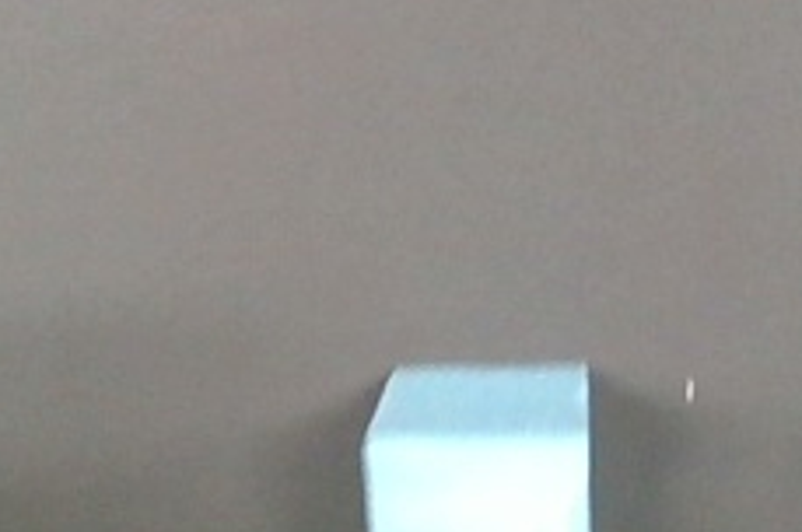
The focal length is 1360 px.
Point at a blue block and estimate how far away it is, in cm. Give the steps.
Position in the image: (485, 512)
Edge pixels: (362, 516), (593, 516)
Apparent size = 593 - 362 = 231 px
Physical size ≈ 5.8 cm
Distance = focal length * physical size / apparent size = 1360 * 5.8 / 231 = 34.1 cm
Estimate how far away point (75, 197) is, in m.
0.39
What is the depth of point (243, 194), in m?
0.39
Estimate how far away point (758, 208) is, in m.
0.38
